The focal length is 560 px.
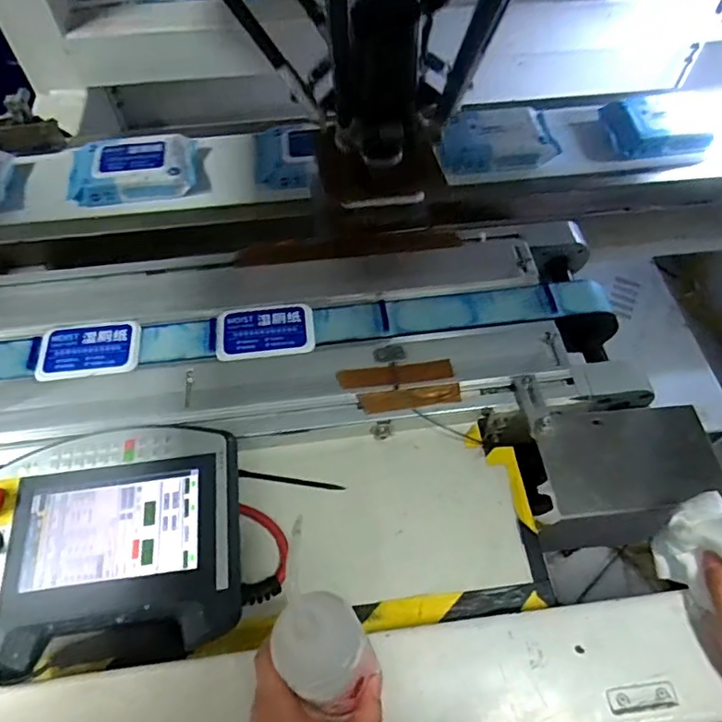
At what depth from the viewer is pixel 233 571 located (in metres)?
0.496

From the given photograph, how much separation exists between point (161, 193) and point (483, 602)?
677mm

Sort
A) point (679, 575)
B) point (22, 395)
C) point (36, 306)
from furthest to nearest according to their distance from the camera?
1. point (36, 306)
2. point (22, 395)
3. point (679, 575)

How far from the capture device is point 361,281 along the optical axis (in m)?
0.706

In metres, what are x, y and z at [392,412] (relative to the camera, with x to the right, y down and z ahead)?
(0.034, 0.055, 0.595)

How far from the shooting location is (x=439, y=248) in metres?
0.733

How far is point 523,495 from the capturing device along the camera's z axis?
57.7 centimetres

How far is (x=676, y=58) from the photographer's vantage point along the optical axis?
4.173 ft

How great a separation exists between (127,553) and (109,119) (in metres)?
0.953

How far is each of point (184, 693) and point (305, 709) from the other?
0.127 metres

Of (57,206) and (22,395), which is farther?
(57,206)

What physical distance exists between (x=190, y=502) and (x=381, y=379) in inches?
9.14

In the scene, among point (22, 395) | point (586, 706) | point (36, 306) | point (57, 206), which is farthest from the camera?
point (57, 206)

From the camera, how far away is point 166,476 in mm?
528

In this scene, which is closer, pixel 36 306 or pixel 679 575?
pixel 679 575

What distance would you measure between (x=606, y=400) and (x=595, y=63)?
1276 millimetres

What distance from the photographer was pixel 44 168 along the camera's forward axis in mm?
810

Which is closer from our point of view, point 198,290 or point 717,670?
point 717,670

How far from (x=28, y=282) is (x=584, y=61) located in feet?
4.993

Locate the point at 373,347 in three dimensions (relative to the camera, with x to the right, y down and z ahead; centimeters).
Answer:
(1.4, -1.5, 62.4)

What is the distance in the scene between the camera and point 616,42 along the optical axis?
4.683 feet

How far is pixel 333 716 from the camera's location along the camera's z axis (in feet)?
1.282

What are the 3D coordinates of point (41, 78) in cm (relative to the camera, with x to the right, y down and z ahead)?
(-57.3, -50.7, 99.6)
